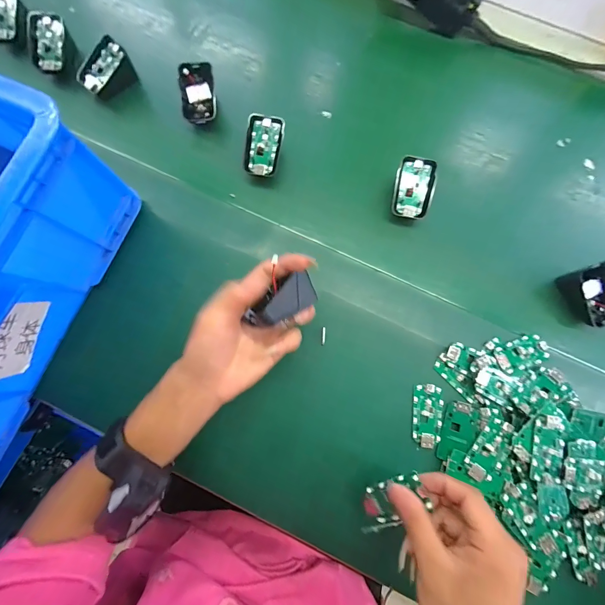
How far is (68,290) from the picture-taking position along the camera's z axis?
32.5 cm

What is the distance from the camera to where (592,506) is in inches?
11.81

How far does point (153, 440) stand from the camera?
0.866 ft

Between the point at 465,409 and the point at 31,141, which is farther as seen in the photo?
the point at 465,409

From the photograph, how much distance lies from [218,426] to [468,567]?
0.789 ft

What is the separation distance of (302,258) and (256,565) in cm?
36.1

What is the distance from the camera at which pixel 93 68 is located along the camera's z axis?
39.7 cm

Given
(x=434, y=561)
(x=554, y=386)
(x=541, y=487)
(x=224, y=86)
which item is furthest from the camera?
(x=224, y=86)

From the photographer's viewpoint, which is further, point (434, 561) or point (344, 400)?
point (344, 400)

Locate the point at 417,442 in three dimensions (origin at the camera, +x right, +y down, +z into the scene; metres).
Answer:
(0.123, 0.149, 0.326)

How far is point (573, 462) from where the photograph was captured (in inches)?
11.68

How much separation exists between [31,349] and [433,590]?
1.362 ft

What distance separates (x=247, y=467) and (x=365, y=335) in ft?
0.638

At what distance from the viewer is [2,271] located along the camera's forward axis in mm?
243

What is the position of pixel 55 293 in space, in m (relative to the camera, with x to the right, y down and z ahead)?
(-0.254, -0.009, 0.314)

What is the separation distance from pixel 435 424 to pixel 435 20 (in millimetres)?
552

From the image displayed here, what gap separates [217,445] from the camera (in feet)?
1.064

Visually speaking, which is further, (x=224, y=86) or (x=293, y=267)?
(x=224, y=86)

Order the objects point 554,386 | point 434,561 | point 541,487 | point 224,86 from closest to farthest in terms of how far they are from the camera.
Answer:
point 434,561 → point 541,487 → point 554,386 → point 224,86

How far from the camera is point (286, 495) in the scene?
0.325 metres

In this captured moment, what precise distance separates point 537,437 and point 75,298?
50.3 cm

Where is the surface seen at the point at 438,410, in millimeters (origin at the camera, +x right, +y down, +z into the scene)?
(148, 118, 333)

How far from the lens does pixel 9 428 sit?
31.9 cm
